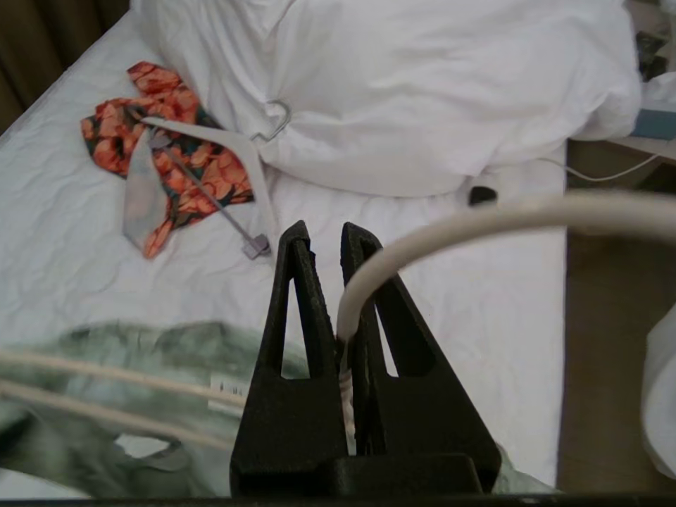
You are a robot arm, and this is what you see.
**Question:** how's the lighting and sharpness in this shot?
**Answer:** dim and a bit soft, with blurry close-up parts

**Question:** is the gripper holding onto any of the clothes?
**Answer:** no, it doesn't seem to be holding any

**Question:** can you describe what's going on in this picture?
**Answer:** a black two-fingered gripper is pointing out over a bed with white bedding. a crumpled orange and dark patterned fabric lies on the bed with a hanger, and there's a pale green fabric in the lower left. a puffy white bundle of bedding sits at the top, and a blurry pale cord arcs across the right side.

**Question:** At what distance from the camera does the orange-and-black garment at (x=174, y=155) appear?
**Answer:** 895 millimetres

